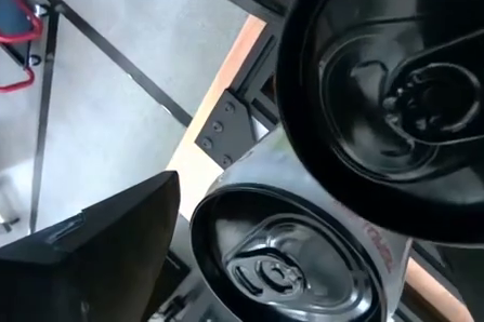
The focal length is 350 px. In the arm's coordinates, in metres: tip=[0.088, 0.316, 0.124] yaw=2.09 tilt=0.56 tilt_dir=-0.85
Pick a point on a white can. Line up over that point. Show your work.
White can: at (285, 264)
Where the gripper would land: (294, 191)
Offset right in the picture ≈ 0.009 m (measured parallel to the ground, though from here the point appears left of the landing spot)
Offset up in the picture ≈ -0.006 m
Picture right, in the arm's axes = (cos(yaw), sin(yaw)) = (cos(2.09), sin(2.09)) = (-0.496, 0.868)
Picture up, in the arm's axes = (-sin(yaw), cos(yaw)) = (-0.868, -0.496)
Move = offset right × picture right + offset up × picture up = 0.009 × (-0.496, 0.868) + (-0.006) × (-0.868, -0.496) = (0.001, 0.011) m
Goal = tip + move = (0.088, 0.316) + (0.001, 0.011) = (0.089, 0.327) m
Length of the move = √(0.001² + 0.011²) = 0.011 m
Already lined up (within 0.02 m)? 0.011 < 0.02, so yes
